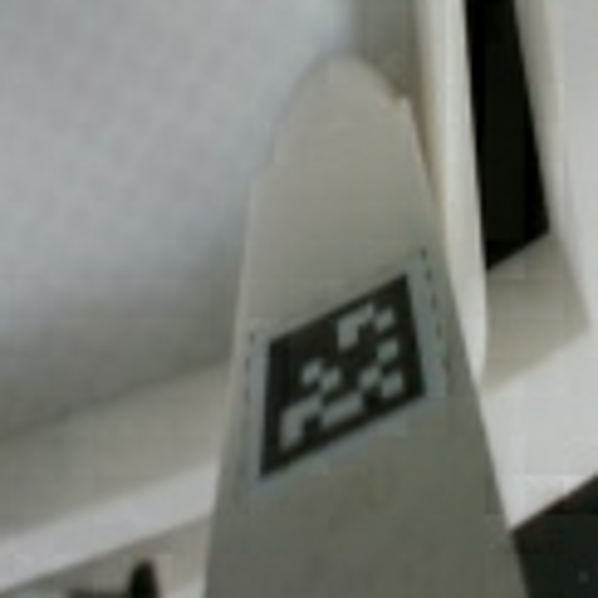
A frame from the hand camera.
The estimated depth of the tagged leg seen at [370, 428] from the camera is 81 mm.
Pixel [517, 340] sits 164 mm from the camera.
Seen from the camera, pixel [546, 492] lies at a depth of 165 mm.
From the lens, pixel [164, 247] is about 181 mm away.
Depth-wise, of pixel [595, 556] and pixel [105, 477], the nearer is pixel [105, 477].
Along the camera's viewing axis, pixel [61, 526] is 171 mm out.
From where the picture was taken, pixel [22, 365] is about 188 mm away.
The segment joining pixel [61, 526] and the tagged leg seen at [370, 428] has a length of 108 mm.
